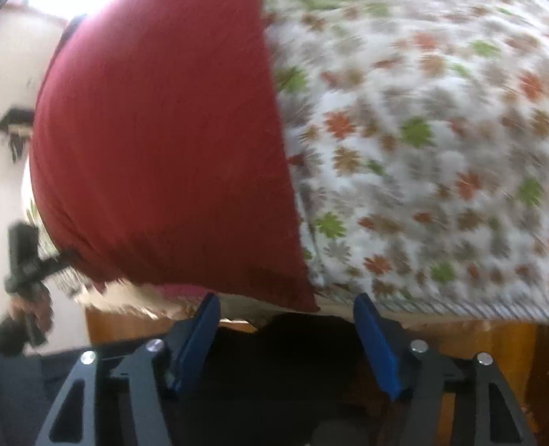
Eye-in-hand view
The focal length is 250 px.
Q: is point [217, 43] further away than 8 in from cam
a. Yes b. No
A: b
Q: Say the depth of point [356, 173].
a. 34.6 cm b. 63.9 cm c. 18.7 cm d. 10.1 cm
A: d
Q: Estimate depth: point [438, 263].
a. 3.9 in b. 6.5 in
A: a
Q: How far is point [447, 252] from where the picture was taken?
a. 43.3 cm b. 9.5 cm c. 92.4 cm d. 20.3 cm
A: b
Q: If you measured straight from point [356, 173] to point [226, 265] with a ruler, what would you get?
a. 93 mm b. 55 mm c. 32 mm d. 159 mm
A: a
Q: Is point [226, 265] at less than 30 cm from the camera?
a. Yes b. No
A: a
